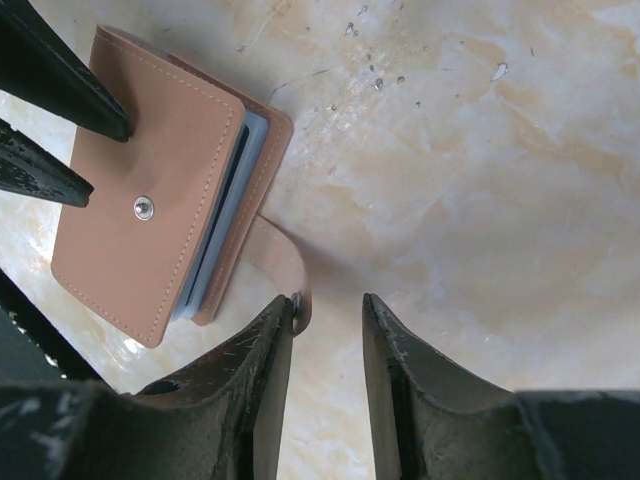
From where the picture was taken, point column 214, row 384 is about 75 mm away.
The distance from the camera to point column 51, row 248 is 227 mm.
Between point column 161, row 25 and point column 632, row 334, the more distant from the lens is point column 161, row 25.
